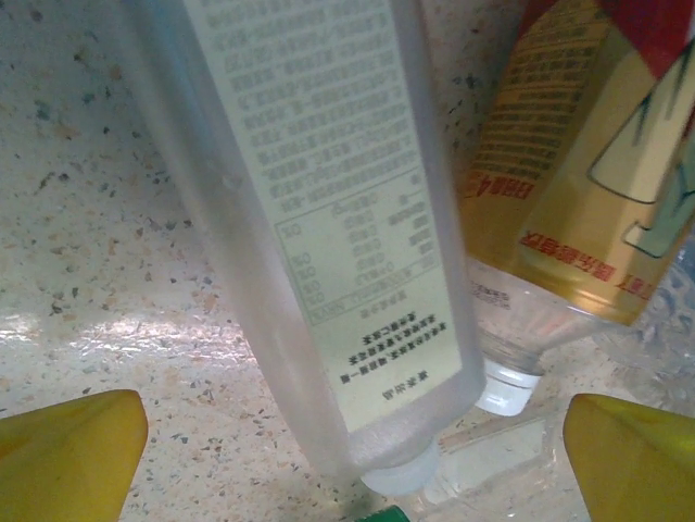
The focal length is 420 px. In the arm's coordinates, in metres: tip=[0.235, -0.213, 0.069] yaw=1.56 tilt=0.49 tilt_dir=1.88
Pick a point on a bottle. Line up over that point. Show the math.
Bottle: pixel (290, 114)
Where the gripper would land: (352, 415)
Gap right in the image ≈ -0.011 m
Gap up in the image ≈ 0.063 m
Image right, in the arm's axes = (cos(yaw), sin(yaw)) = (cos(1.56), sin(1.56)) = (0.011, 1.000)
Image up, in the arm's axes = (-sin(yaw), cos(yaw)) = (-1.000, 0.011)
Move = gap right × image right + gap up × image up = -0.011 × (0.011, 1.000) + 0.063 × (-1.000, 0.011) = (-0.063, -0.010) m
Target = tip + move = (0.235, -0.213) + (-0.063, -0.010) = (0.172, -0.223) m
Length of the move = √((-0.063)² + (-0.010)²) = 0.064 m
Already lined up (within 0.02 m)? 0.064 ≥ 0.02, so no
